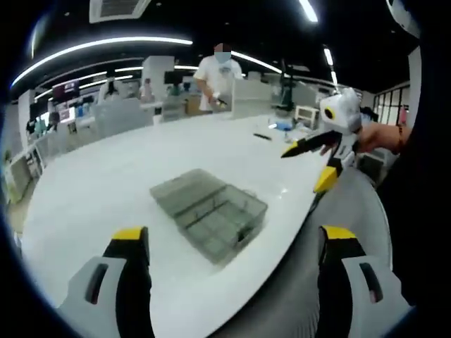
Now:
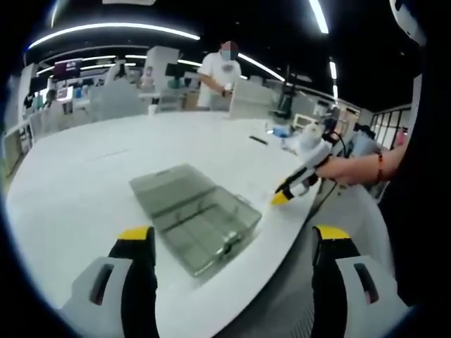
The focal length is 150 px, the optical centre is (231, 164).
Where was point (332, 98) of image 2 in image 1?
[332, 85]
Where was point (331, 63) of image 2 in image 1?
[326, 50]
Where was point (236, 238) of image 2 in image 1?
[247, 227]
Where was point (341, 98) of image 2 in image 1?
[341, 84]
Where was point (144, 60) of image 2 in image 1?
[141, 71]
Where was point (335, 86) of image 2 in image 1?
[333, 72]
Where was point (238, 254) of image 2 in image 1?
[251, 241]
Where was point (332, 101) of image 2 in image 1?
[332, 87]
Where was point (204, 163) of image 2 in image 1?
[213, 165]
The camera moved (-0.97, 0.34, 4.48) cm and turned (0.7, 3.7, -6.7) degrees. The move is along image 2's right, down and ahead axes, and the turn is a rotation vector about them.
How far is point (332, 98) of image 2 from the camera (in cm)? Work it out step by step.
In image 1: (332, 85)
Lens distortion: too large to triangulate
Depth ≈ 401.8 cm
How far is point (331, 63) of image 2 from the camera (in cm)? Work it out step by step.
In image 1: (326, 50)
Lens distortion: too large to triangulate
Depth ≈ 270.3 cm
